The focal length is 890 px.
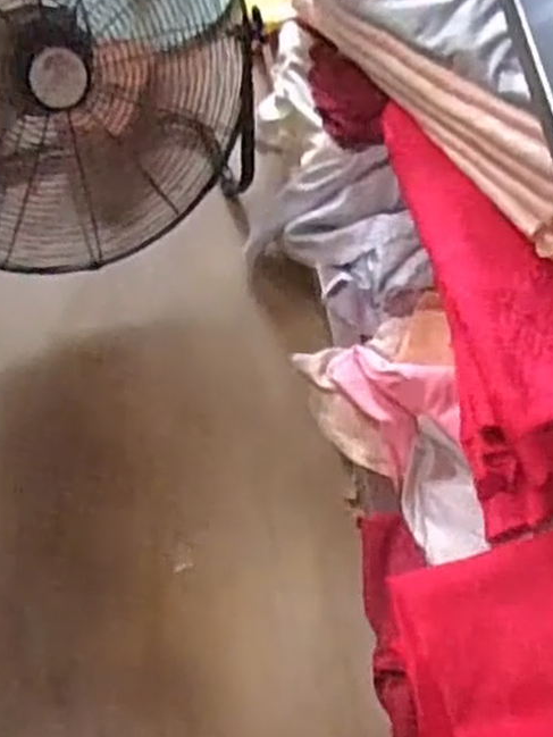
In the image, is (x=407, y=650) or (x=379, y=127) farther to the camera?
(x=379, y=127)

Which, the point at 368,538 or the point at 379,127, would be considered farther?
the point at 379,127

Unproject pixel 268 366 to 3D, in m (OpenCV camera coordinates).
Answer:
(-0.013, -0.003, 1.356)

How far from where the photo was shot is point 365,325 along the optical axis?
125.6cm

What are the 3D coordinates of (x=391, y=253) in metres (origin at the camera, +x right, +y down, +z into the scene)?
(0.158, -0.158, 1.246)

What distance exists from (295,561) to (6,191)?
653mm

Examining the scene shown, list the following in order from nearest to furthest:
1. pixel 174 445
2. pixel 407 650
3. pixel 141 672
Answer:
1. pixel 407 650
2. pixel 141 672
3. pixel 174 445

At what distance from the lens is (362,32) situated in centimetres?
118.5

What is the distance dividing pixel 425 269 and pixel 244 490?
0.399 metres

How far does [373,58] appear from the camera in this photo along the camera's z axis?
1195 millimetres

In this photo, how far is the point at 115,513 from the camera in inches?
48.52

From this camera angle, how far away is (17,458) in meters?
1.230

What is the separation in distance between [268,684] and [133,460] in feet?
1.192

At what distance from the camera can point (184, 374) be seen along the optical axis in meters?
1.338

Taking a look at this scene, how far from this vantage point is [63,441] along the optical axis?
126.3 centimetres

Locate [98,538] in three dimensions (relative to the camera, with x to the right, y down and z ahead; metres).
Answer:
(-0.247, 0.236, 1.208)

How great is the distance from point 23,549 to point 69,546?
63mm

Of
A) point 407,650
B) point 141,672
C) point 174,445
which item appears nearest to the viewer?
point 407,650

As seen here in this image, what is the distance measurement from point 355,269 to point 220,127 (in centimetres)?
37.7

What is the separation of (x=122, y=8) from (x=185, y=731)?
99.6cm

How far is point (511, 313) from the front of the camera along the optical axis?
110.8 cm

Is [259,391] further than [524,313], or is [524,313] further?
[259,391]

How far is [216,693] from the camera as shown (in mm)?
1176
